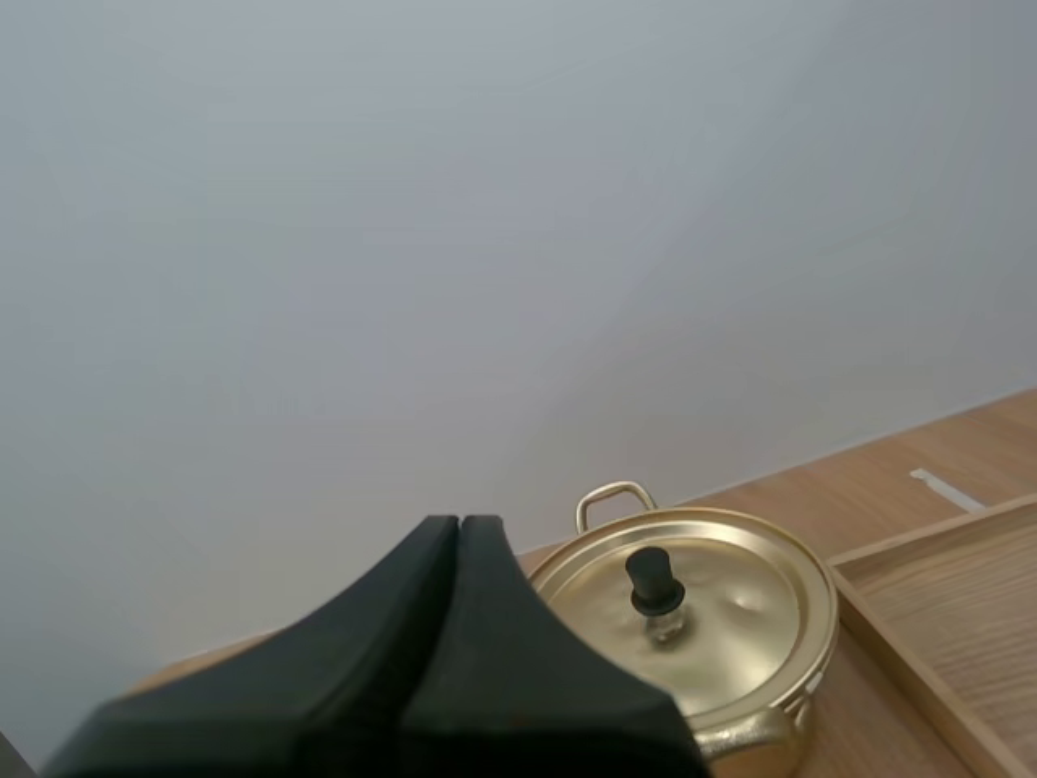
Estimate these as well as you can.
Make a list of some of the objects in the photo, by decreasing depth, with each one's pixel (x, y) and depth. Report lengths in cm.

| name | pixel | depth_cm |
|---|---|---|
| wooden tray | [948, 610] | 34.3 |
| gold metal pot | [728, 613] | 30.5 |

